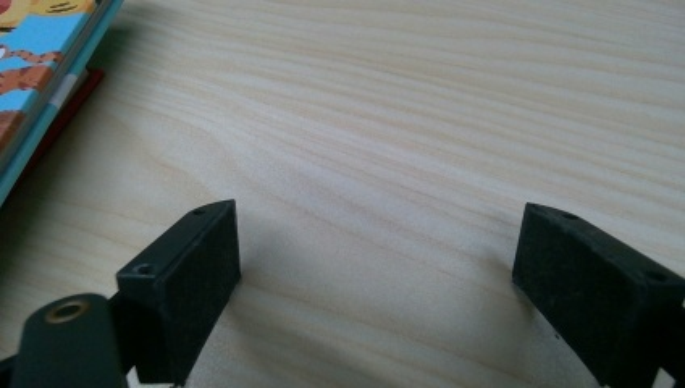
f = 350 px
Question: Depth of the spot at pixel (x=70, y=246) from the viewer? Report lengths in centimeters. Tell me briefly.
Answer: The depth is 10.3 cm.

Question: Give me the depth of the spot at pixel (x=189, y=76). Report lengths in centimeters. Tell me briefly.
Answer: I'd say 13.7 cm.

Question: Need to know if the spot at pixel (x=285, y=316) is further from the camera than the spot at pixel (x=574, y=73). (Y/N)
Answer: N

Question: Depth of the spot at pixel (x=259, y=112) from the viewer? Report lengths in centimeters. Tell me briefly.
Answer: Somewhere near 12.8 cm.

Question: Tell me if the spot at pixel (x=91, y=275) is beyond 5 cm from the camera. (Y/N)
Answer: Y

